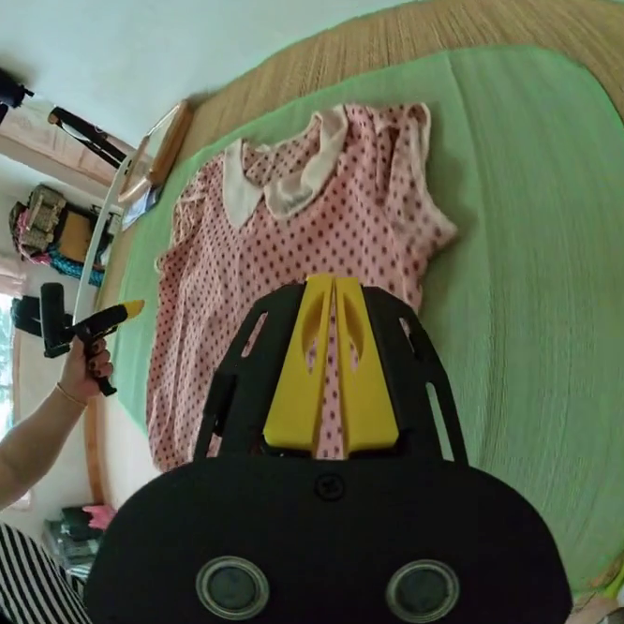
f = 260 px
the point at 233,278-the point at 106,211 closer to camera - the point at 233,278
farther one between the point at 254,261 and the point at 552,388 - the point at 254,261
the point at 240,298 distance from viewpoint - 40 cm
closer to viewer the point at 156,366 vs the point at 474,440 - the point at 474,440
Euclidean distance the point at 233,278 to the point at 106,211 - 114 cm
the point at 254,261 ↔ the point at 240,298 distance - 6 cm
